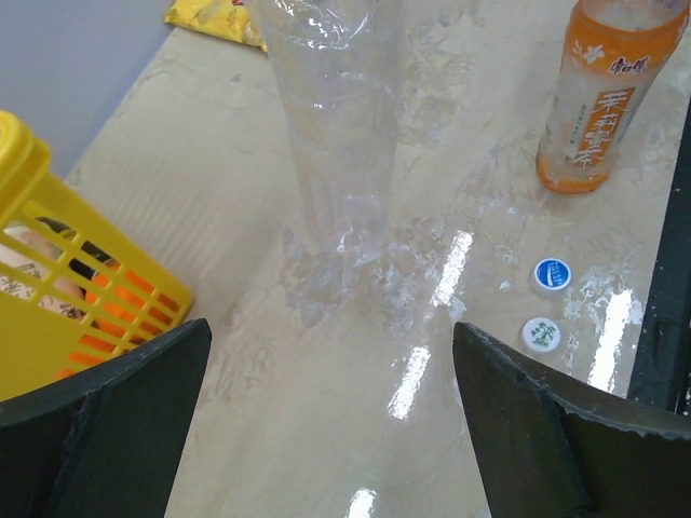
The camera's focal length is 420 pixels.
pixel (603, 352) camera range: 0.331 metres
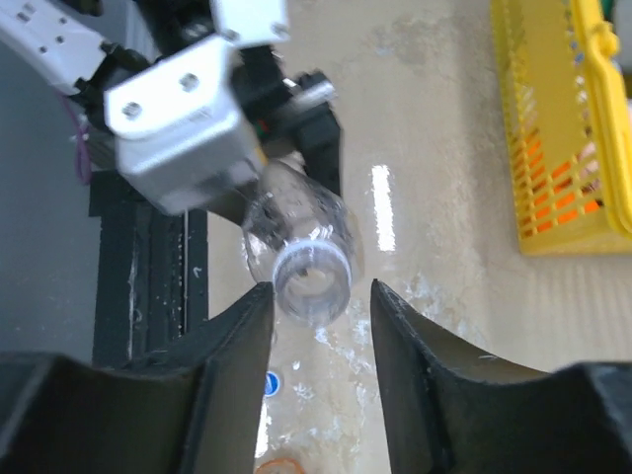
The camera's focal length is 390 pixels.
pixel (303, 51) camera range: 0.568 metres
